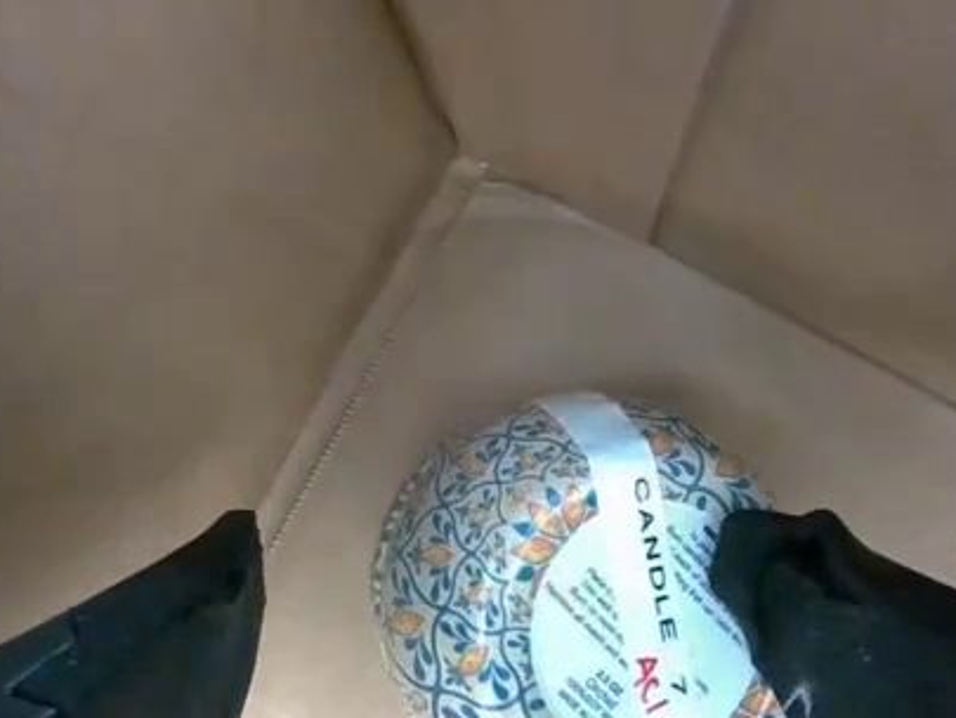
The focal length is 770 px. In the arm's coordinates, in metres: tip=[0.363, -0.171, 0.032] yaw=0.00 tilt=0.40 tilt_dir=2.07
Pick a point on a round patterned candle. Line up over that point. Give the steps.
Round patterned candle: at (574, 601)
Where the gripper would land: (522, 556)
Error right in the picture: about 0.008 m
Error up in the picture: about -0.006 m
Picture right, in the arm's axes = (cos(yaw), sin(yaw)) = (cos(0.00), sin(0.00)) = (1.000, 0.000)
Picture up, in the arm's axes = (-sin(yaw), cos(yaw)) = (0.000, 1.000)
Move = error right * picture right + error up * picture up = 0.008 * (1.000, 0.000) + (-0.006) * (0.000, 1.000) = (0.008, -0.006) m
Target = tip + move = (0.363, -0.171) + (0.008, -0.006) = (0.371, -0.177) m
Length of the move = sqrt(0.008^2 + (-0.006)^2) = 0.010 m
Already lined up (within 0.02 m)? 0.010 < 0.02, so yes
